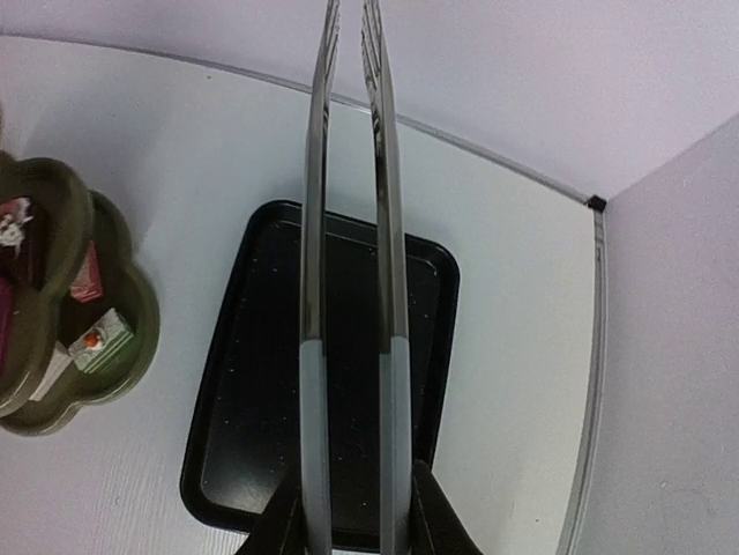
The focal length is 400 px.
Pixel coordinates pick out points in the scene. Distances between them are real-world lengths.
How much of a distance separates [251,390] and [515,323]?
1.061 ft

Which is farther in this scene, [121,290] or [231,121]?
[231,121]

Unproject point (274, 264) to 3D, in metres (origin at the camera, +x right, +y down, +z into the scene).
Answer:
(-0.094, -0.015, 0.421)

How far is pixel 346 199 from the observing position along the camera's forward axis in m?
0.467

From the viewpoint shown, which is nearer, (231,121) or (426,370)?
(426,370)

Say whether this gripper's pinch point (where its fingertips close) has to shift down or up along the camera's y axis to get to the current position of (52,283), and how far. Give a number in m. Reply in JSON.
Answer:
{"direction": "up", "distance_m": 0.048}

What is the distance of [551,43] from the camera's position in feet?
1.189

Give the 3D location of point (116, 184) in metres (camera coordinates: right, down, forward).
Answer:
(-0.292, -0.112, 0.402)

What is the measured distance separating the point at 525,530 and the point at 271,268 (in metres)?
0.438

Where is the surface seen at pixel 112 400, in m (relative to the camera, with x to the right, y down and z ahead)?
(-0.250, 0.123, 0.333)

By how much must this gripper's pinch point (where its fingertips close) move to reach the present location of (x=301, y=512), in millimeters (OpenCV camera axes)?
(-12, 0, -17)

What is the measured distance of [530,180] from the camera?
0.553 metres

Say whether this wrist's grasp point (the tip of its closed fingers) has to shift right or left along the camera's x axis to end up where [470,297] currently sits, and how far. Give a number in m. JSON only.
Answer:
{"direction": "right", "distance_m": 0.132}

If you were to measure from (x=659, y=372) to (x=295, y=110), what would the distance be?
1.930ft

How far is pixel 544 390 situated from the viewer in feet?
1.487

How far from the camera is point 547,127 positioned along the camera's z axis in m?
0.485

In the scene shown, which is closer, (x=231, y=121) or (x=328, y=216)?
(x=328, y=216)

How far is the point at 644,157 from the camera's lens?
47.1 centimetres

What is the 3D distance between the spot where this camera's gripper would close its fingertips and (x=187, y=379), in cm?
32.5

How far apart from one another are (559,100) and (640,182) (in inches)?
8.63

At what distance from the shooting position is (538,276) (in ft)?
1.647

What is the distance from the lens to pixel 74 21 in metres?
0.420

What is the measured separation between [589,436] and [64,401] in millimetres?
649

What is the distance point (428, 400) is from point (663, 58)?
482mm

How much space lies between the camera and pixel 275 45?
455 mm
